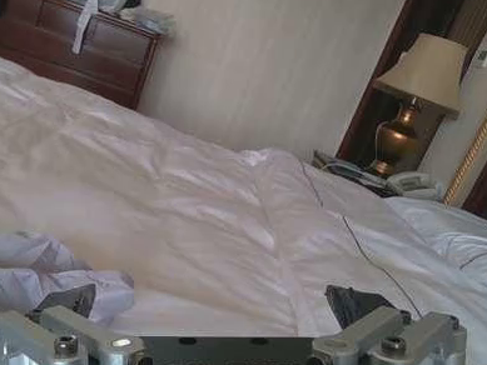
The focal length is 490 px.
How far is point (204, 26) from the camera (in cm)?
360.3
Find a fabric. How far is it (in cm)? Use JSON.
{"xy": [232, 241], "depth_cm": 90.2}
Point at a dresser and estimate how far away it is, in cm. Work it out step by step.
Position in the image: (36, 28)
Endpoints: (0, 17), (148, 72)
Size in pixels = √((148 - 0)² + (72 - 17)²) = 158 px
Actual size ≈ 100.7 cm
Depth = focal length × actual size / size in pixels = 490 × 100.7 / 158 = 312.3 cm
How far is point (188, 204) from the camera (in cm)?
102.6
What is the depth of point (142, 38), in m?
3.156
